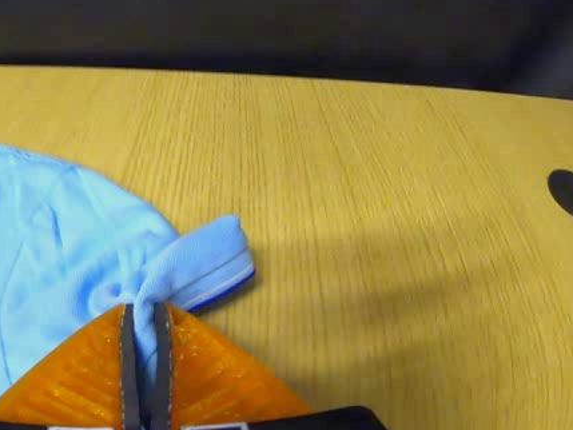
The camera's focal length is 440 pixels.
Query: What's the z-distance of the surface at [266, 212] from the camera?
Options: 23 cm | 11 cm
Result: 23 cm
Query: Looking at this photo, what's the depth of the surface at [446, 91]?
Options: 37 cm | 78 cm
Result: 37 cm
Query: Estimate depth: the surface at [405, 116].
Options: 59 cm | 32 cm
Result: 32 cm
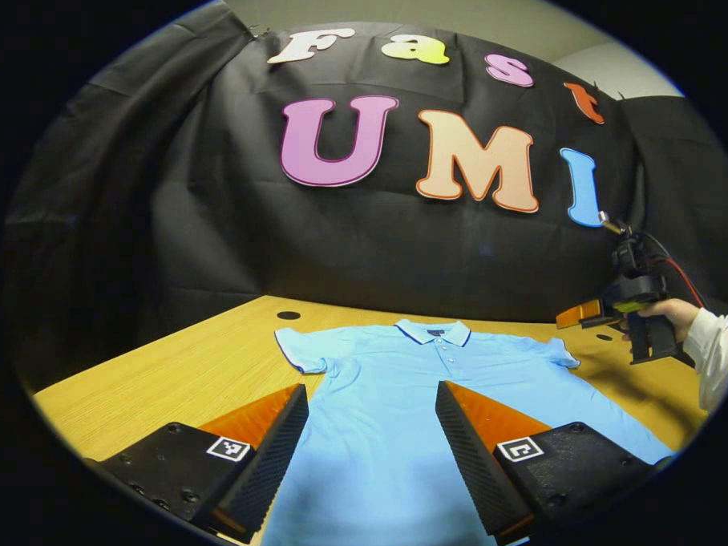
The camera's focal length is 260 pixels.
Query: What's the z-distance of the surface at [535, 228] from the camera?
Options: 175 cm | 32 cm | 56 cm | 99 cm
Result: 56 cm
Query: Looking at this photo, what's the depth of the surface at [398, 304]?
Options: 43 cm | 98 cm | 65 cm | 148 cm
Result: 65 cm
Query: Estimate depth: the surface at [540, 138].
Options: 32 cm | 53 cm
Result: 53 cm
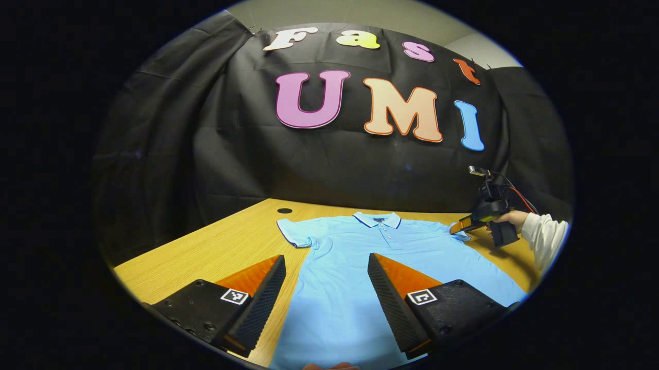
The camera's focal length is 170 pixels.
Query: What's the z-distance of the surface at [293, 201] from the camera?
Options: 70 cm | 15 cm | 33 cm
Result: 70 cm
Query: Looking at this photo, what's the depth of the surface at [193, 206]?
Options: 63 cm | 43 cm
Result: 63 cm
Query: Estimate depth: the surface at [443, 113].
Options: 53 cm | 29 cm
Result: 53 cm
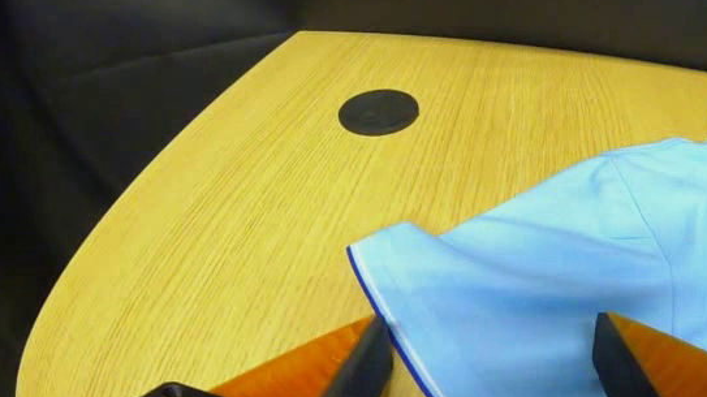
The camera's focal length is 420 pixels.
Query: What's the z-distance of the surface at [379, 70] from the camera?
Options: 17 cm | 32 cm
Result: 32 cm
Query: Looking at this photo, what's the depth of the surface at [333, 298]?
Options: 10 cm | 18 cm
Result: 18 cm
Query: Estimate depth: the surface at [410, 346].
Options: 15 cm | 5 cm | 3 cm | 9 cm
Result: 15 cm
